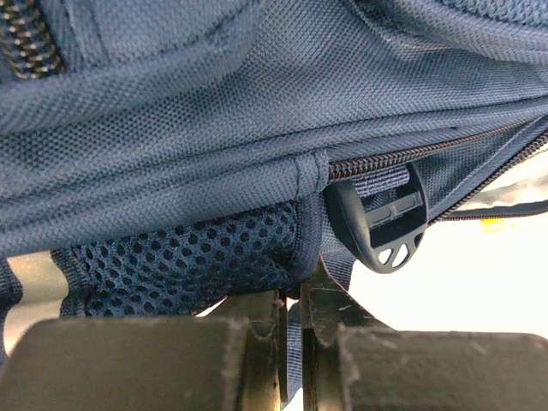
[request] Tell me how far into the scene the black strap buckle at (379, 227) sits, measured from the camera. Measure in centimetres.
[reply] 12.9
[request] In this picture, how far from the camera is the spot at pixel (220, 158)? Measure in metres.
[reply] 0.085
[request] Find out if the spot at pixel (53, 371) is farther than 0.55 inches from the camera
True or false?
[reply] true
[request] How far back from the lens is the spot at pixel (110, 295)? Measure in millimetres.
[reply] 99
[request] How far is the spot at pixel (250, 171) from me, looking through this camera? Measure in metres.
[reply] 0.090
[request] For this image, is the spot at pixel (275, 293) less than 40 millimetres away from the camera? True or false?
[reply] false
